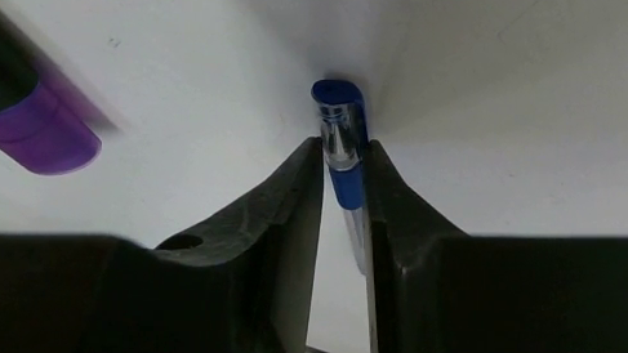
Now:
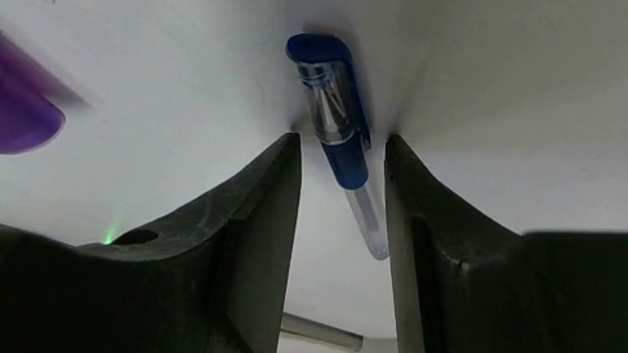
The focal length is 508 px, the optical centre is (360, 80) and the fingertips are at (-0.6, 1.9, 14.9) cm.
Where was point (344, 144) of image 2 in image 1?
[350, 170]
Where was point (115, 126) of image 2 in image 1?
[140, 150]
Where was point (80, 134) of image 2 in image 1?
[108, 157]
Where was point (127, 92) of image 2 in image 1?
[161, 120]
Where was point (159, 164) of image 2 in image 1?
[172, 184]
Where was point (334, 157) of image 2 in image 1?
[339, 182]
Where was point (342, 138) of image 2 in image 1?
[348, 165]
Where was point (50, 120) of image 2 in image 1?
[91, 146]
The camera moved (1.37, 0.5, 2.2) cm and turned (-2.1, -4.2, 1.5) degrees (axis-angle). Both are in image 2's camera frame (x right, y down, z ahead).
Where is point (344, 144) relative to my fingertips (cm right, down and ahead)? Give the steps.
Same point in image 1: (350, 170)
Lens distortion: small
With the camera's turn undone = (350, 170) rotated by (2.1, 4.2, -1.5) degrees = (389, 151)
Shift in x = 389 - 344 = 45 px
Pixels from centre = 389 - 360 = 29 px
Depth = (focal length * move right - pixels from centre * move ahead) / shift = (508 * 1.37 - 29 * 2.2) / 45 = (695.96 - 63.8) / 45 = 632.16 / 45 = 14.0 cm
Right of the camera = (x - centre x) * depth / focal length = (344 - 360) * 14.0 / 508 = -0.4 cm
Down from the camera = (y - centre y) * depth / focal length = (144 - 80) * 14.0 / 508 = 1.8 cm
Offset = (right, down, depth) - fingertips = (-0.4, 1.8, 14.0) - (-0.6, 1.9, 14.9) = (0.2, -0.1, -0.9) cm
If I closed now, would that point be between the fingertips? yes
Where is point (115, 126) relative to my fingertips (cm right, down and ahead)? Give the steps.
Same point in image 1: (140, 150)
Lens distortion: small
With the camera's turn undone = (140, 150) rotated by (2.1, 4.2, -1.5) degrees = (185, 134)
Shift in x = 185 - 115 = 70 px
Pixels from centre = 185 - 360 = -175 px
Depth = (focal length * move right - pixels from centre * move ahead) / shift = (508 * 1.37 - (-175) * 2.2) / 70 = (695.96 - (-385)) / 70 = 1080.96 / 70 = 15.4 cm
Right of the camera = (x - centre x) * depth / focal length = (115 - 360) * 15.4 / 508 = -7.4 cm
Down from the camera = (y - centre y) * depth / focal length = (126 - 80) * 15.4 / 508 = 1.4 cm
Offset = (right, down, depth) - fingertips = (-7.4, 1.4, 15.4) - (-0.6, 1.9, 14.9) = (-6.8, -0.5, 0.5) cm
If I closed now, would that point be between the fingertips? no
